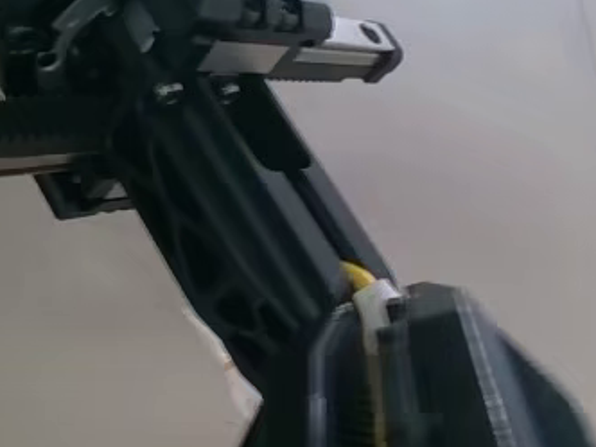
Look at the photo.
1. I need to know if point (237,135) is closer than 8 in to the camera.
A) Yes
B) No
A
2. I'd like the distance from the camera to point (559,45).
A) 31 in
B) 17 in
B
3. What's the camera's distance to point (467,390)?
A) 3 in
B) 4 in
A
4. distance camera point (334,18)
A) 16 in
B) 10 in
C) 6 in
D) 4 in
C
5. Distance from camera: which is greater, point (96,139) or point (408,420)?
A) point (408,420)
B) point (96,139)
B
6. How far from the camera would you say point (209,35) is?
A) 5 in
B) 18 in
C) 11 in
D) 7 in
A
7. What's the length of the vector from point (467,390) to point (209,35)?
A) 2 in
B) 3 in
B
